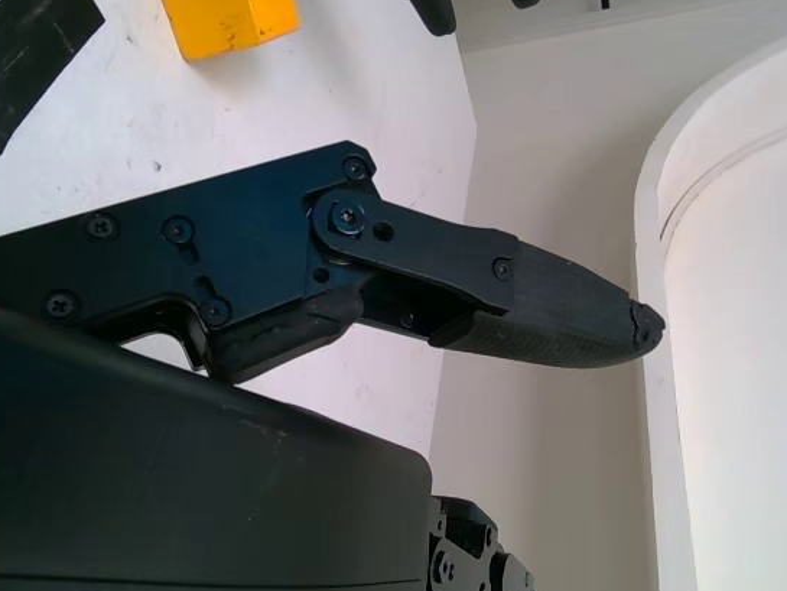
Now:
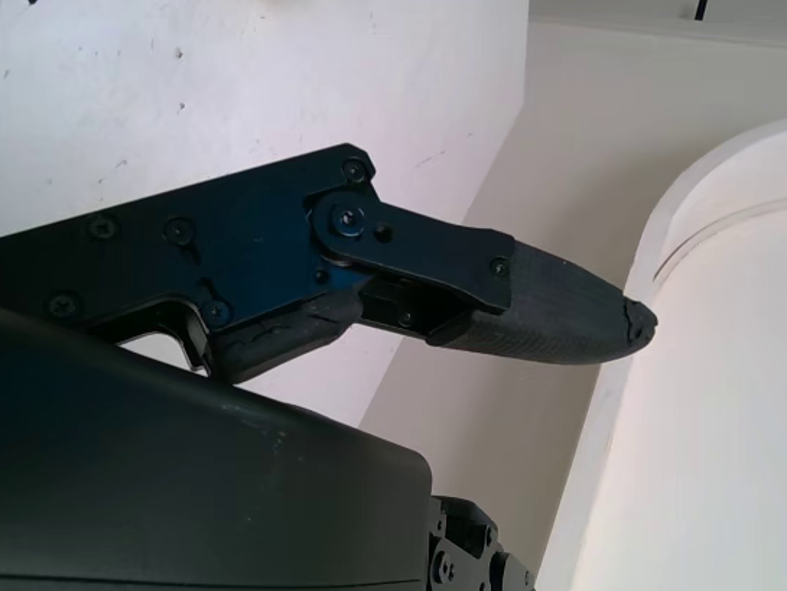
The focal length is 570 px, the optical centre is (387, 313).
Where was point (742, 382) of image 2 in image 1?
[785, 327]
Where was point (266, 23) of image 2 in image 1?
[228, 115]
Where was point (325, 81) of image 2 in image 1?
hidden
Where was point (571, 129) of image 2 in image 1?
[525, 139]
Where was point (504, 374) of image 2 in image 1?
[546, 394]
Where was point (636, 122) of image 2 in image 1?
[584, 114]
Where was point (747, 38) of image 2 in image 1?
[658, 10]
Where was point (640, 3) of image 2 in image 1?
[547, 9]
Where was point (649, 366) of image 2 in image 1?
[687, 340]
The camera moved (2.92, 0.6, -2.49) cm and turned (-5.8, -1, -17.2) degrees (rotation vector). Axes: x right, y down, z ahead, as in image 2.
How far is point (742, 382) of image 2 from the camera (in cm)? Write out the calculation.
Match in image 1: (785, 327)
Lens distortion: small
Without the rotation = (785, 327) rotated by (5.8, 1, 17.2) degrees = (783, 389)
Shift in x = 783 - 742 = 41 px
Pixels from centre = 783 - 387 = 396 px
Depth = (focal length × move right - pixels from centre × move ahead) / shift = (570 × 2.92 - 396 × (-2.49)) / 41 = (1664.4 - (-986.04)) / 41 = 2650.44 / 41 = 64.6 cm
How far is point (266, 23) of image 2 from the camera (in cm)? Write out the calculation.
Match in image 1: (228, 115)
Lens distortion: small
Without the rotation = (228, 115) rotated by (5.8, 1, 17.2) degrees = (309, 10)
Shift in x = 309 - 266 = 43 px
Pixels from centre = 309 - 387 = -78 px
Depth = (focal length × move right - pixels from centre × move ahead) / shift = (570 × 2.92 - (-78) × (-2.49)) / 43 = (1664.4 - 194.22) / 43 = 1470.18 / 43 = 34.2 cm
